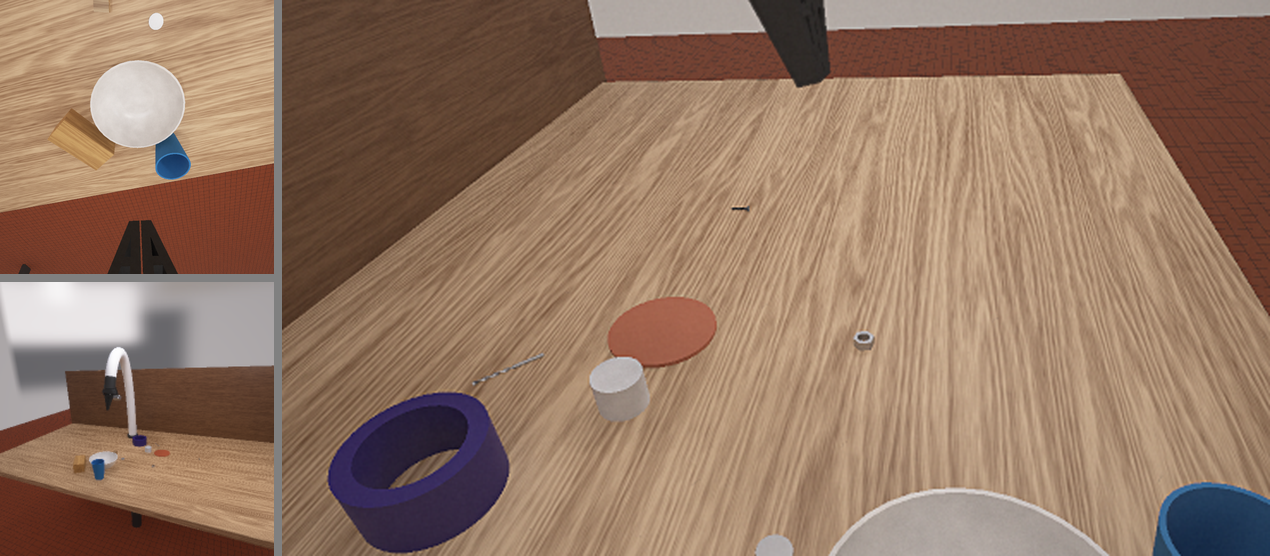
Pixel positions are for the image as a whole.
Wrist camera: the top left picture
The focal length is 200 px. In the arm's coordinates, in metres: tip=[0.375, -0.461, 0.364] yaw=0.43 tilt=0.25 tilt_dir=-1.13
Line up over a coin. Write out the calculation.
Coin: at (155, 21)
Going straight down, the gripper lands at: (133, 65)
Offset right in the image ≈ 0.039 m
Offset up in the image ≈ 0.060 m
Image right, in the arm's axes = (cos(yaw), sin(yaw)) = (cos(0.43), sin(0.43)) = (0.909, 0.417)
Image up, in the arm's axes = (-sin(yaw), cos(yaw)) = (-0.417, 0.909)
Move = offset right * image right + offset up * image up = 0.039 * (0.909, 0.417) + 0.060 * (-0.417, 0.909) = (0.010, 0.071) m
New position = tip + move = (0.375, -0.461) + (0.010, 0.071) = (0.385, -0.390) m
Distance to move = sqrt(0.010^2 + 0.071^2) = 0.072 m
Lined up already (within 0.02 m)? 0.072 >= 0.02, so no
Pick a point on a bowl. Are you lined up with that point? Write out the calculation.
Bowl: at (137, 104)
Going straight down, the gripper lands at: (133, 65)
Offset right in the image ≈ 0.005 m
Offset up in the image ≈ -0.080 m
Image right, in the arm's axes = (cos(yaw), sin(yaw)) = (cos(0.43), sin(0.43)) = (0.909, 0.417)
Image up, in the arm's axes = (-sin(yaw), cos(yaw)) = (-0.417, 0.909)
Move = offset right * image right + offset up * image up = 0.005 * (0.909, 0.417) + (-0.080) * (-0.417, 0.909) = (0.038, -0.071) m
New position = tip + move = (0.375, -0.461) + (0.038, -0.071) = (0.413, -0.532) m
Distance to move = sqrt(0.038^2 + (-0.071)^2) = 0.081 m
Lined up (within 0.02 m)? 0.081 >= 0.02, so no
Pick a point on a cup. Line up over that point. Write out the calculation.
Cup: at (172, 162)
Going straight down, the gripper lands at: (133, 65)
Offset right in the image ≈ 0.075 m
Offset up in the image ≈ -0.195 m
Image right, in the arm's axes = (cos(yaw), sin(yaw)) = (cos(0.43), sin(0.43)) = (0.909, 0.417)
Image up, in the arm's axes = (-sin(yaw), cos(yaw)) = (-0.417, 0.909)
Move = offset right * image right + offset up * image up = 0.075 * (0.909, 0.417) + (-0.195) * (-0.417, 0.909) = (0.149, -0.146) m
New position = tip + move = (0.375, -0.461) + (0.149, -0.146) = (0.524, -0.607) m
Distance to move = sqrt(0.149^2 + (-0.146)^2) = 0.209 m
Lined up already (within 0.02 m)? 0.209 >= 0.02, so no
